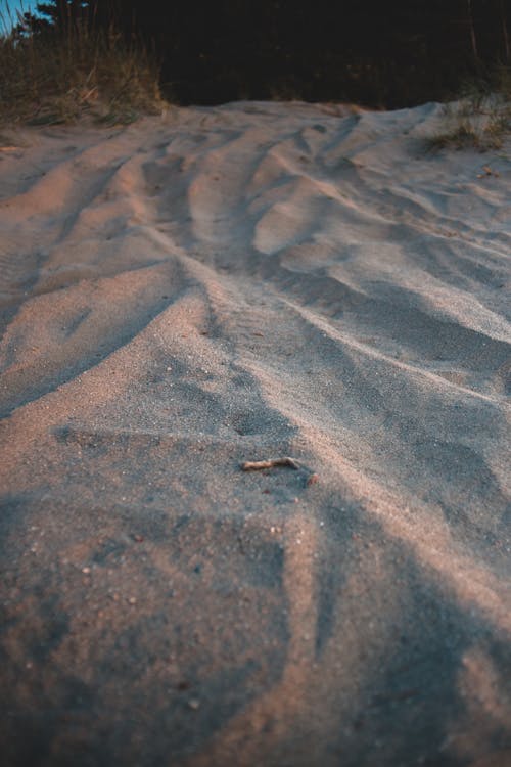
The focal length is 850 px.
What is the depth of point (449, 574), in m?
0.87
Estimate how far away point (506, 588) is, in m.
0.87
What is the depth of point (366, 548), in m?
0.90
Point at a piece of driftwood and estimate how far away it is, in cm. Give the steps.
Pixel: (269, 464)
Edge pixels: (241, 466), (295, 461)
Apparent size = √((295 - 241)² + (466 - 461)²) = 54 px
Actual size ≈ 6.5 cm
Distance from the camera = focal length · actual size / apparent size = 850 · 6.5 / 54 = 102.3 cm
